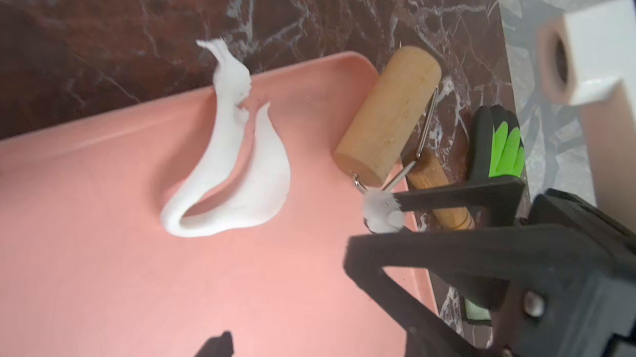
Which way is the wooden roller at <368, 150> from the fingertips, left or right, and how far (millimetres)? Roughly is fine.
right 34
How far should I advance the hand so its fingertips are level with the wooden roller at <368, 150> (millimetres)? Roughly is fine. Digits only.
140
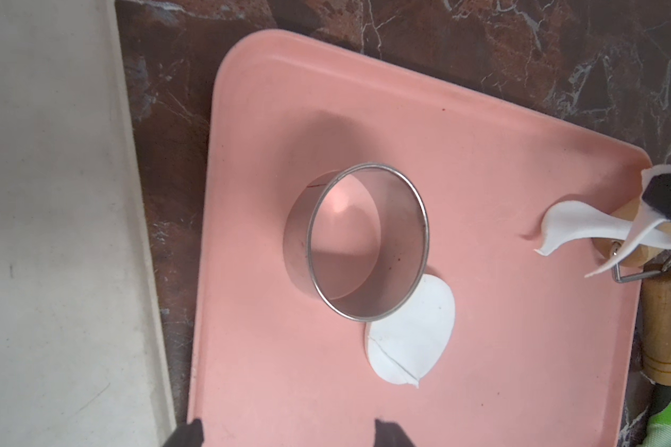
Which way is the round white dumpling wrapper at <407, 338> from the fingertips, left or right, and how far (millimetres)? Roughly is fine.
right 75
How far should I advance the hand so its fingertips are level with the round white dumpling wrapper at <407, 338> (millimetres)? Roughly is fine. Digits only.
110
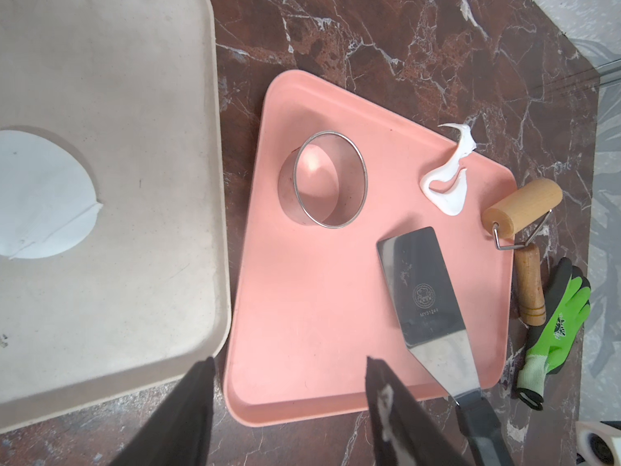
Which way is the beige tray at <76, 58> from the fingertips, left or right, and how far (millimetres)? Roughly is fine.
left 131
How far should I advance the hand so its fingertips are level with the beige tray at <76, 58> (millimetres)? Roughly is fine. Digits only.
132
